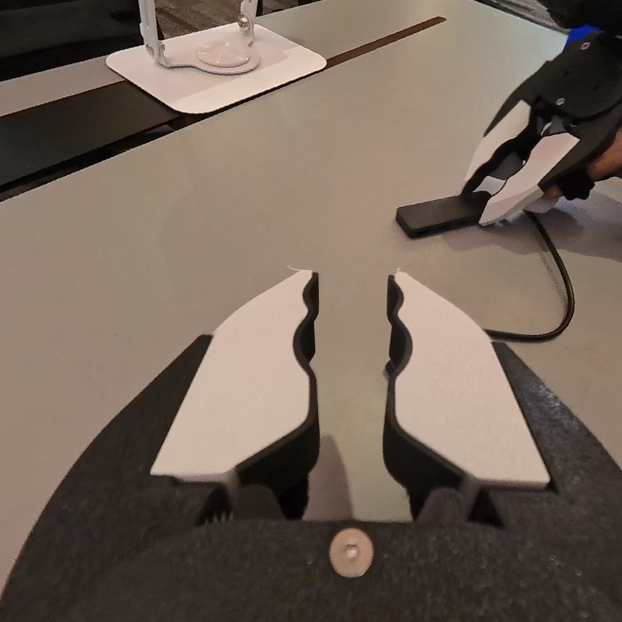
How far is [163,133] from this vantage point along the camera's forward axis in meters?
0.386

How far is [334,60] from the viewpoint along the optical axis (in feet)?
1.601

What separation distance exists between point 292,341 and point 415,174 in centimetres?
31.8

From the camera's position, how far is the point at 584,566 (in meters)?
0.048

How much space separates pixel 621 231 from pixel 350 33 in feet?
1.572

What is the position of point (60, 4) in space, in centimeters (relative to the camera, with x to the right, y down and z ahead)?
(-55.5, -69.3, 88.1)

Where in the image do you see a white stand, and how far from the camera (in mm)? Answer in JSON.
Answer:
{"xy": [213, 63], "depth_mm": 438}

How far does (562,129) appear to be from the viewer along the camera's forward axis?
0.860 feet

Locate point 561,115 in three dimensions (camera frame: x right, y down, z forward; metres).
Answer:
(0.197, -0.154, 0.258)

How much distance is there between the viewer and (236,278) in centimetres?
27.4

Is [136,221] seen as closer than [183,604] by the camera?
No

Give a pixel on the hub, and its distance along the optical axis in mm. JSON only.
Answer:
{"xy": [433, 210], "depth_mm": 308}

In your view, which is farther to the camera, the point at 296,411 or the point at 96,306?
the point at 96,306

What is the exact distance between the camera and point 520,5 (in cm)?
298.0

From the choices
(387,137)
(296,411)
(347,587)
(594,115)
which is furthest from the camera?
(387,137)

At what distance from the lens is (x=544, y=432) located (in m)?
0.066

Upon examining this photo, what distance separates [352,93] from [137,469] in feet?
1.579

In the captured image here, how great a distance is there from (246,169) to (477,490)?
0.341 metres

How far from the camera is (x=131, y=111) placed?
0.390 m
